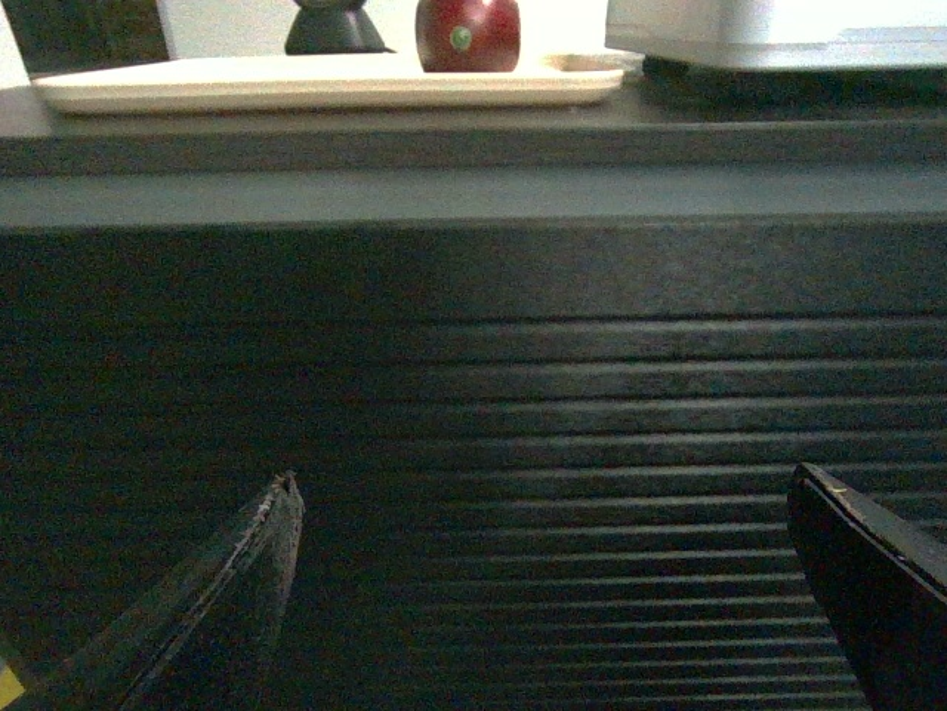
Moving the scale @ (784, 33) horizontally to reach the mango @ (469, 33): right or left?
left
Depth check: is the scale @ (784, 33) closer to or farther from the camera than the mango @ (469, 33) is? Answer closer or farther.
closer
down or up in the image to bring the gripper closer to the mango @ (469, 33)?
up
